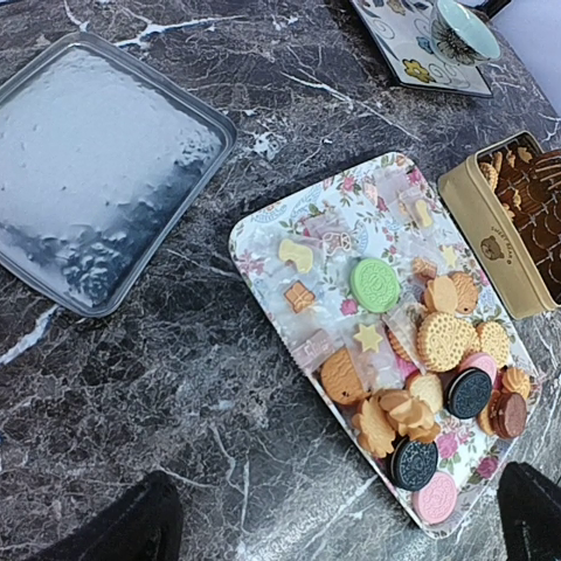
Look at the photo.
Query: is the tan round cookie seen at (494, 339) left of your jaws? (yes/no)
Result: no
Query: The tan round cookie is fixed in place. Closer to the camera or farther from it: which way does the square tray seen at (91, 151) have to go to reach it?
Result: farther
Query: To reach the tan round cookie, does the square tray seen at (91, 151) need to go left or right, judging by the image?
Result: right
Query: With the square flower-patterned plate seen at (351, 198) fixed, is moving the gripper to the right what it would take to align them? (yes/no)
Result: yes
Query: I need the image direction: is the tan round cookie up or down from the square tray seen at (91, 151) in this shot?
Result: down
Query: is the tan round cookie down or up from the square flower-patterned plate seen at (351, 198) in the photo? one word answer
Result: down
